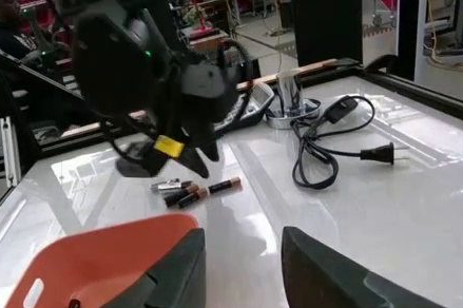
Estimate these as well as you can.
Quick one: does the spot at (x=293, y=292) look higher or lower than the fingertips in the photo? lower
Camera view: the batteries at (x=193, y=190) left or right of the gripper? left
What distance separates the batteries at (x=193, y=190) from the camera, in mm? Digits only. 440
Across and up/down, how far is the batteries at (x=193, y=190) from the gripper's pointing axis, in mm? 37 to the left, then 99 down
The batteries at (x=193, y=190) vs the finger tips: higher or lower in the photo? higher
